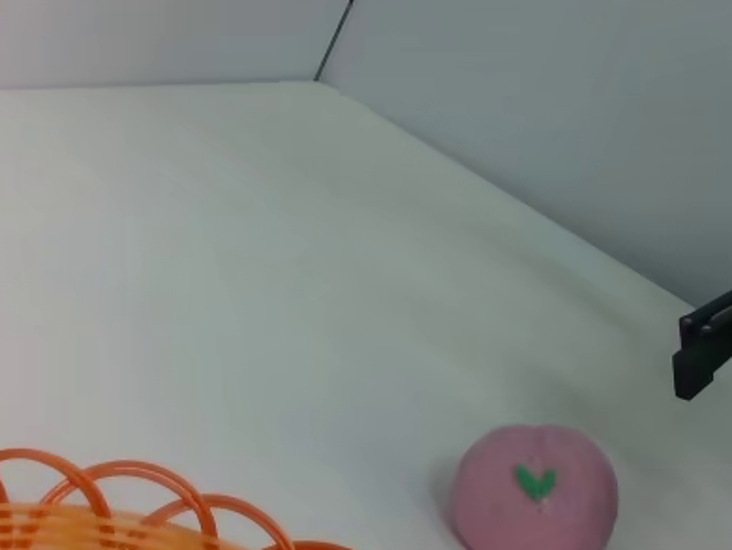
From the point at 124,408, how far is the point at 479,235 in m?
0.406

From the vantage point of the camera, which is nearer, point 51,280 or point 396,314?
point 51,280

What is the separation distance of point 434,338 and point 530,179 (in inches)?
13.60

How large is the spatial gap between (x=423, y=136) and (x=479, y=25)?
0.099 meters

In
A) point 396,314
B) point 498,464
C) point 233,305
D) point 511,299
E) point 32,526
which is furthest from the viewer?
point 511,299

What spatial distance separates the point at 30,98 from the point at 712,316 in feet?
1.283

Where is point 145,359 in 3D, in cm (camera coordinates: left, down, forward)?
(8.7, 3.4, 45.4)

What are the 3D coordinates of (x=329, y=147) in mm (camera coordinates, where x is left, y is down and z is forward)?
(26, -90, 809)

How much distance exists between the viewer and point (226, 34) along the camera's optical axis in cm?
80.0

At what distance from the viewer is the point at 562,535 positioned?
1.384 ft

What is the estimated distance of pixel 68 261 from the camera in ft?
1.629

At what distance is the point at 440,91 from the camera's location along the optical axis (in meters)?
0.926

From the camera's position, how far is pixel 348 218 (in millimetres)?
698

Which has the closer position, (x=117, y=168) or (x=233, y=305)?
(x=233, y=305)

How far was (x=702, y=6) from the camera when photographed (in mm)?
827

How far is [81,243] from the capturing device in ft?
1.698

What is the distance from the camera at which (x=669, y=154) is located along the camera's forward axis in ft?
2.823

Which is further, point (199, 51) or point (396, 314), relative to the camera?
point (199, 51)

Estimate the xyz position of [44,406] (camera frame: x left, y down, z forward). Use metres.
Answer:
(0.112, 0.046, 0.400)

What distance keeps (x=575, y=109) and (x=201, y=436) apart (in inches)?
21.34

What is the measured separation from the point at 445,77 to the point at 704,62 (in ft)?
0.660

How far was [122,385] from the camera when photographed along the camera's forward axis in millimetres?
431

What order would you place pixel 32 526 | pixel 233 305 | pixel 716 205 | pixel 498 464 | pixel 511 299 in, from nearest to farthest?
pixel 32 526, pixel 498 464, pixel 233 305, pixel 511 299, pixel 716 205
